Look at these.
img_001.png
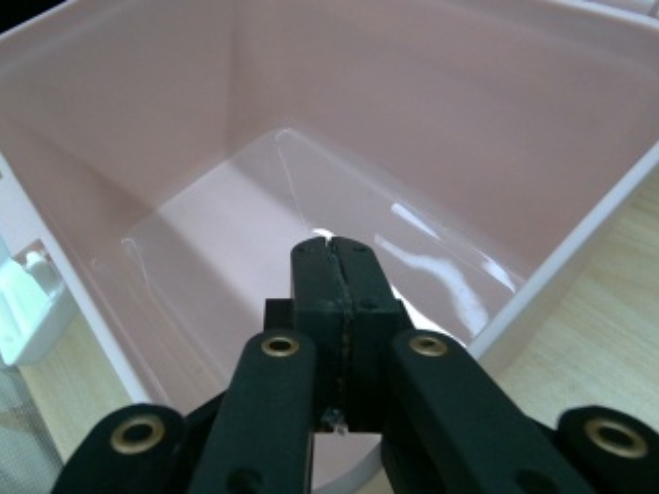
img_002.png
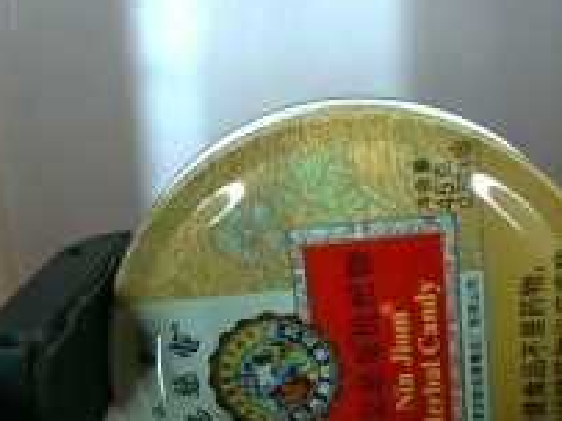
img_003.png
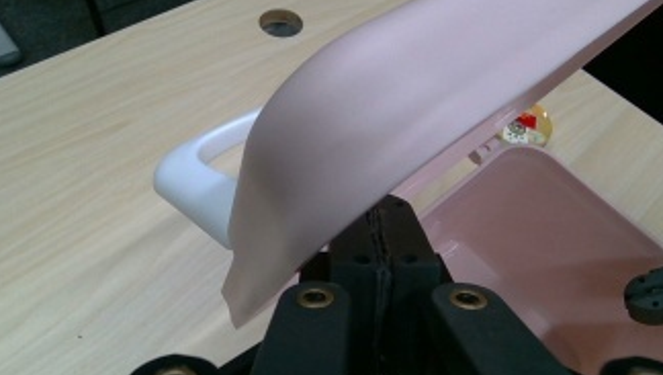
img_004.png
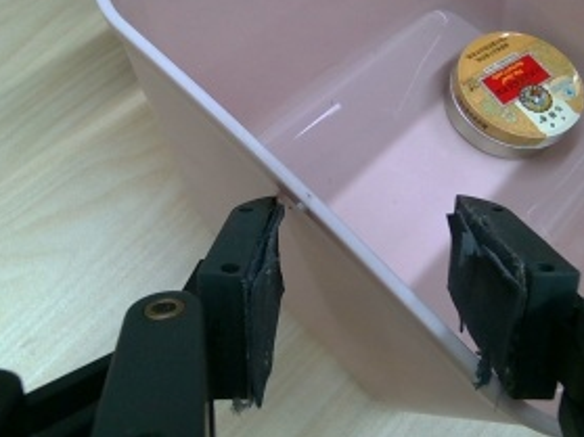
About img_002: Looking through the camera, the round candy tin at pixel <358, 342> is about 7.0 centimeters away.
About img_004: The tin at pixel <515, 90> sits 22.3 centimeters from the camera.
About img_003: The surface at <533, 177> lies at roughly 29.2 centimeters from the camera.
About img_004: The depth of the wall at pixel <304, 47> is 22.6 centimeters.
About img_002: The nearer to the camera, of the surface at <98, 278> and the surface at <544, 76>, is the surface at <98, 278>.
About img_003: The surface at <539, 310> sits 34.4 centimeters from the camera.
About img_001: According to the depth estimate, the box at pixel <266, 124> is 30.0 centimeters from the camera.
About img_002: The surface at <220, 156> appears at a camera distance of 6.8 centimeters.
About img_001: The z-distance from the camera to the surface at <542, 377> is 20.0 centimeters.
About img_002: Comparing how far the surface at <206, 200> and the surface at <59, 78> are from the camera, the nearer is the surface at <206, 200>.
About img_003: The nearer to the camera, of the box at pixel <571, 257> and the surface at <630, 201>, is the box at pixel <571, 257>.
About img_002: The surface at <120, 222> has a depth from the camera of 13.7 centimeters.
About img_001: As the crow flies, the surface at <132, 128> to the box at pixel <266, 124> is 9.4 centimeters.
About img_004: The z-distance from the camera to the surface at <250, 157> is 9.7 centimeters.
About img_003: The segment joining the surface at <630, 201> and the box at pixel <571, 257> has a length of 18.6 centimeters.
